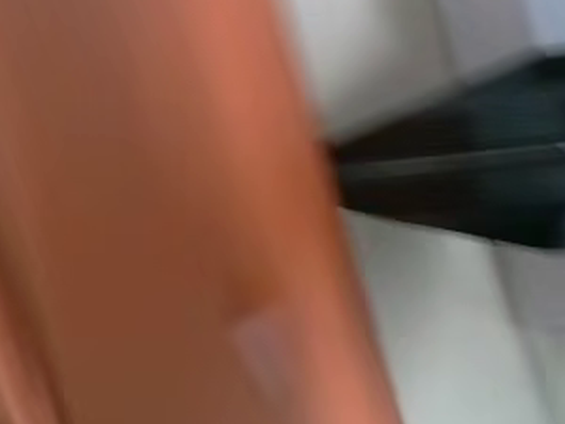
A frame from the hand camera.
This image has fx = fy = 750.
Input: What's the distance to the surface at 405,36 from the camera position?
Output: around 6.8 inches
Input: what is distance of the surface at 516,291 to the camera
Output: around 7.0 inches
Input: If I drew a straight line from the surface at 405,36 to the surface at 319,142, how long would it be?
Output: around 1.9 inches
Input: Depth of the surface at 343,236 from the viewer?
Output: around 5.4 inches
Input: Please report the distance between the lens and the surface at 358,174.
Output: around 5.3 inches
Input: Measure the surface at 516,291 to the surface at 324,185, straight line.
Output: around 2.7 inches
